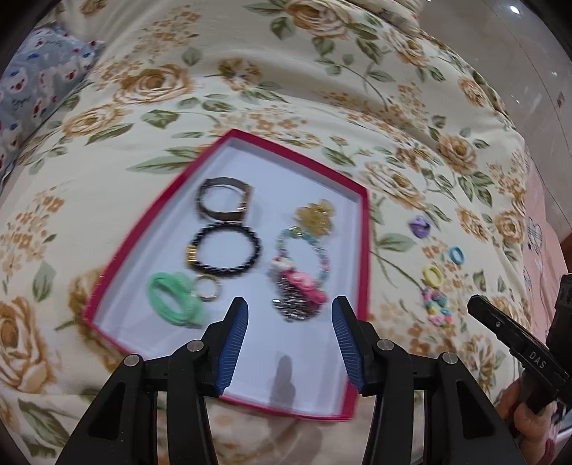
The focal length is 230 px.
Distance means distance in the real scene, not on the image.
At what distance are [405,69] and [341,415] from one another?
711mm

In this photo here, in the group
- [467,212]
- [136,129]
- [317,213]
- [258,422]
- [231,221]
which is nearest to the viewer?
[258,422]

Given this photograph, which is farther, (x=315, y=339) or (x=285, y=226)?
(x=285, y=226)

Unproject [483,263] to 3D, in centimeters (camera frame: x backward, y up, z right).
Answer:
(-34.5, -6.0, 42.5)

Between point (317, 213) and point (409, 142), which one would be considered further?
point (409, 142)

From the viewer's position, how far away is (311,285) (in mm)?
185

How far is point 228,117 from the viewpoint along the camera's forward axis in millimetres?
365

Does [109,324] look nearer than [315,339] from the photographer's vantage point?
Yes

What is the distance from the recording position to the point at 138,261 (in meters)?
0.17

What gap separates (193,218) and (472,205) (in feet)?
2.42

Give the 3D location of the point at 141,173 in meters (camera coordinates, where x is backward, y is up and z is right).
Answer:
(-0.227, 0.074, -0.176)

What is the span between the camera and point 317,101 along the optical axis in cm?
47.8

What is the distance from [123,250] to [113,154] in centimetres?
20.7

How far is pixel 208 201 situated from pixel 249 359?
0.532 ft

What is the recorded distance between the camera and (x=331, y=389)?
15.4 centimetres

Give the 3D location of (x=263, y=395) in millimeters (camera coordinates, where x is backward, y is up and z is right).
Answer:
(-140, -125, -18)

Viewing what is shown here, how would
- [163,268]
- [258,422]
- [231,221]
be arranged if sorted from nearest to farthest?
[258,422] < [163,268] < [231,221]

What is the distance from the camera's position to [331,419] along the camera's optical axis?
4.67 inches

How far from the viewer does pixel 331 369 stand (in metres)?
0.17

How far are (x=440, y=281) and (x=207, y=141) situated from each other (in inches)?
16.04

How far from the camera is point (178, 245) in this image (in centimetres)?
19.1

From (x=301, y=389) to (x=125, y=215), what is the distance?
23.5 centimetres

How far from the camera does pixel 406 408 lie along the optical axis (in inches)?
1.66
